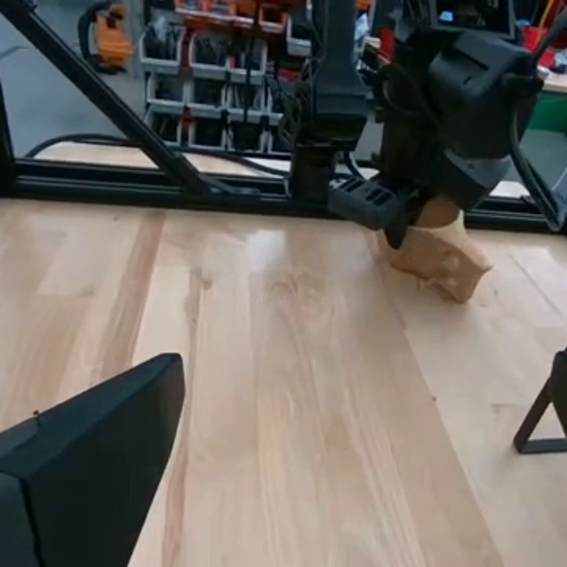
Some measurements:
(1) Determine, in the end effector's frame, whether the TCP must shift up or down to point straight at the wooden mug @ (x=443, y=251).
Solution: down
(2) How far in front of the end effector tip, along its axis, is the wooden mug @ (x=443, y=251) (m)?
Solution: 0.408 m
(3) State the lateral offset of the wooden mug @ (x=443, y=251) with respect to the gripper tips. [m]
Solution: 0.118 m to the right
